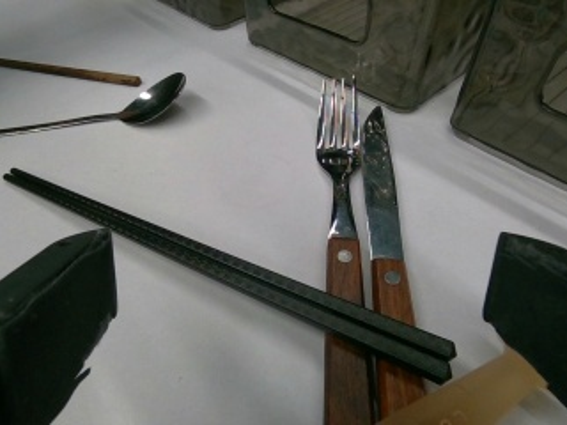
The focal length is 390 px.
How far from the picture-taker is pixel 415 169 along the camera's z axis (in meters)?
0.20

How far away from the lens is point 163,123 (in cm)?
23.7

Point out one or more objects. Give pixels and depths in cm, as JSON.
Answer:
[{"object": "spoon", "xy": [153, 101], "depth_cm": 23.1}, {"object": "wooden-handled fork", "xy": [339, 177], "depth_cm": 19.2}]

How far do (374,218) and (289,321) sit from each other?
59 mm

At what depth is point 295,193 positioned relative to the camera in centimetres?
19.1

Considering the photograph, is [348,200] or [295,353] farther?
[348,200]

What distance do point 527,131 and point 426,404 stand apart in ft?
0.45

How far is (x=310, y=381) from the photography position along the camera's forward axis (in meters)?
0.13

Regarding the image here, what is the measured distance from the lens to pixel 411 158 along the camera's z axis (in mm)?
202

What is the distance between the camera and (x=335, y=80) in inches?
9.83

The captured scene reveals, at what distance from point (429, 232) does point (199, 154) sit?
126 millimetres

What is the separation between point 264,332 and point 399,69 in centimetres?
15.5

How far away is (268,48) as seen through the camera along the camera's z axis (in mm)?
284

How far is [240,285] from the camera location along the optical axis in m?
0.15

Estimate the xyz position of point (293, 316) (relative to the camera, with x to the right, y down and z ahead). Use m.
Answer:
(0.004, 0.040, 0.149)

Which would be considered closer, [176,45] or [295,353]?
[295,353]

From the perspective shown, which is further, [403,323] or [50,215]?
[50,215]

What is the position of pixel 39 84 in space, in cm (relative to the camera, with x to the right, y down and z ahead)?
(-18.6, -9.8, 28.2)
